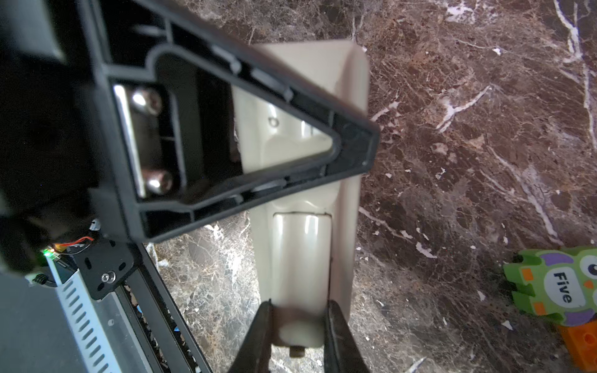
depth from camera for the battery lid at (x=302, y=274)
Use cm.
8.4 cm
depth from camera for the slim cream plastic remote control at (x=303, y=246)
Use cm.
8.3 cm
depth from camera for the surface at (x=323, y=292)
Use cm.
8.5 cm
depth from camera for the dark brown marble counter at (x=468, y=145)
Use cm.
21.9 cm
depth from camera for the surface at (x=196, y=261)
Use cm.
24.9 cm
